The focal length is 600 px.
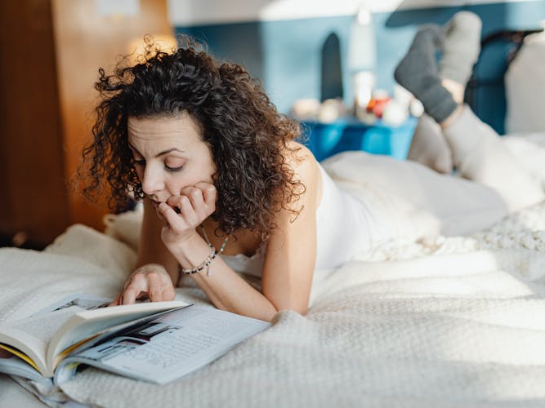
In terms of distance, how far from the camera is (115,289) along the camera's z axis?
133 cm

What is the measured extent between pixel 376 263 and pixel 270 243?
0.93 ft

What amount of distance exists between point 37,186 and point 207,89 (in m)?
2.47

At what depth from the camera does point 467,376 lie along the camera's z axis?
0.77 m

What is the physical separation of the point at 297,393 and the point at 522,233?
0.90 meters

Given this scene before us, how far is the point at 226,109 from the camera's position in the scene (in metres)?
1.11

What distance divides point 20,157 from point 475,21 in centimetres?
244

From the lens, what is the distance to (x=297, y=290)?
4.00 feet

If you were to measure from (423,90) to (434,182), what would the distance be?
1.20ft

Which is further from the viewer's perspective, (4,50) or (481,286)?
(4,50)

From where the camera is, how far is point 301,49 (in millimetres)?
3519

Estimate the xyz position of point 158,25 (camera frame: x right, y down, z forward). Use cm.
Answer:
(-66, -104, 350)

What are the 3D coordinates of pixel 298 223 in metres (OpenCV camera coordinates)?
(0.05, 0.04, 1.25)

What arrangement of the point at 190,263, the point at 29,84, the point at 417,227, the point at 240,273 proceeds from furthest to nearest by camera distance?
1. the point at 29,84
2. the point at 417,227
3. the point at 240,273
4. the point at 190,263

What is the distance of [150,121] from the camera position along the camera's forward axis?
1.08 metres

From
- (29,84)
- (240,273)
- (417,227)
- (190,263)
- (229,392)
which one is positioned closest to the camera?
(229,392)

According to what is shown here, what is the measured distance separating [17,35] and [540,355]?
3.08 m

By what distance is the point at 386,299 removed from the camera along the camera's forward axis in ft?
3.73

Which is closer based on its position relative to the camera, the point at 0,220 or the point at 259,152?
the point at 259,152

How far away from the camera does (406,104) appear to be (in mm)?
3019

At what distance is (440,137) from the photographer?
2.08 metres

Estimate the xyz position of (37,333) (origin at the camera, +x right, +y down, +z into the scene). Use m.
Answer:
(-0.37, 0.20, 0.94)

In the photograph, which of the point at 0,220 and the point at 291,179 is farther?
the point at 0,220
